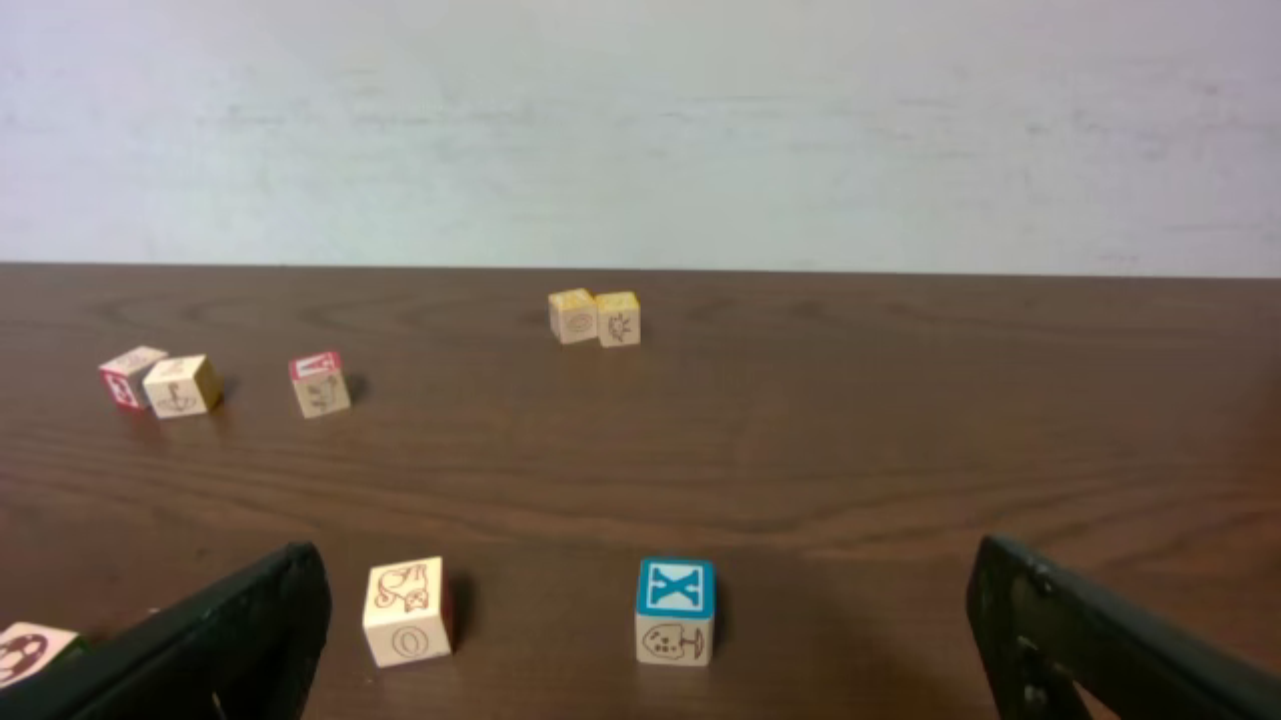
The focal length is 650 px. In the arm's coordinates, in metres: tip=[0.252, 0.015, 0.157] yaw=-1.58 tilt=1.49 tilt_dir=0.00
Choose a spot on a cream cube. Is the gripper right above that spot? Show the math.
Cream cube: pixel (185, 387)
Spot straight below the gripper: below the image
Gap right in the image ≈ -0.295 m
Gap up in the image ≈ 0.280 m
Image right, in the arm's axes = (cos(yaw), sin(yaw)) = (cos(-1.58), sin(-1.58)) = (-0.009, -1.000)
Image up, in the arm's axes = (-sin(yaw), cos(yaw)) = (1.000, -0.009)
Move = gap right × image right + gap up × image up = -0.295 × (-0.009, -1.000) + 0.280 × (1.000, -0.009) = (0.283, 0.292) m
New position = tip + move = (0.252, 0.015) + (0.283, 0.292) = (0.535, 0.307) m
Distance to move = √(0.283² + 0.292²) = 0.407 m
Lined up (within 0.02 m)? 0.407 ≥ 0.02, so no
